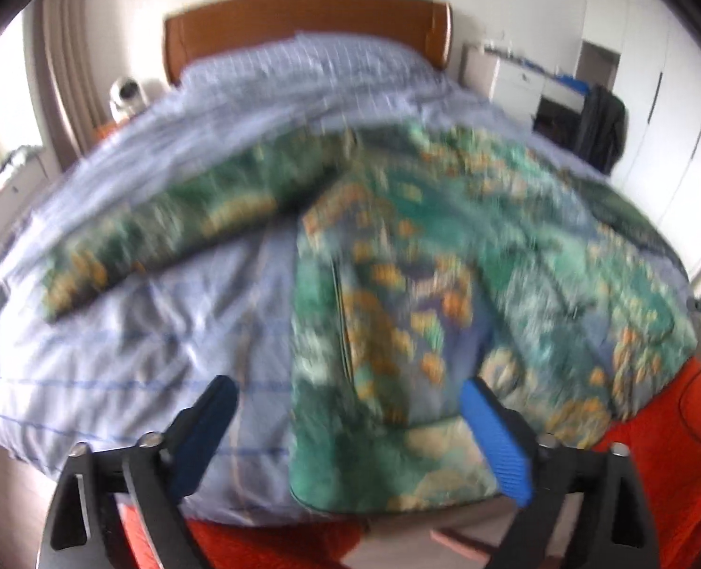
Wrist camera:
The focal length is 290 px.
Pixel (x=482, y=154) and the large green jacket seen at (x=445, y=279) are 369 millimetres apart.
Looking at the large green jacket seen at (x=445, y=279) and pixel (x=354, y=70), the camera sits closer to the large green jacket seen at (x=445, y=279).
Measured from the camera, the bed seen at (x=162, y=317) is 243 millimetres away.
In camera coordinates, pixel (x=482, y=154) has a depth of 478 millimetres.
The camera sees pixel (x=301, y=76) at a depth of 1101 millimetres.
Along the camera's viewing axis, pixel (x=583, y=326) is 222 millimetres out.
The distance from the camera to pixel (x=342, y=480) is 140 millimetres.
